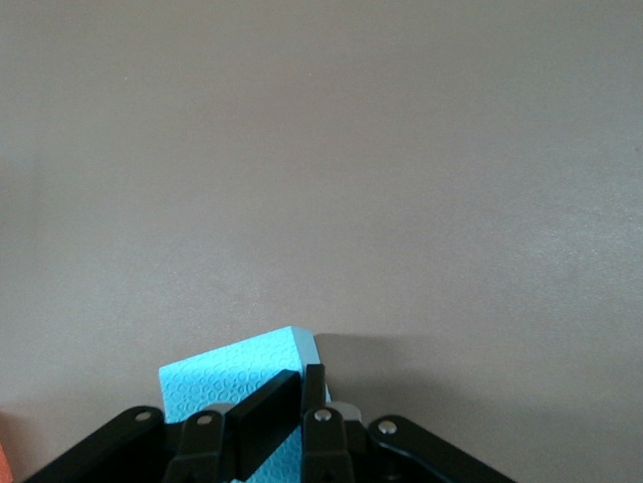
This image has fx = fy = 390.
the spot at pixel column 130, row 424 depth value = 4.2 inches
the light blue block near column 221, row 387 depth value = 5.9 inches
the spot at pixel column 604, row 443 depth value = 6.8 inches
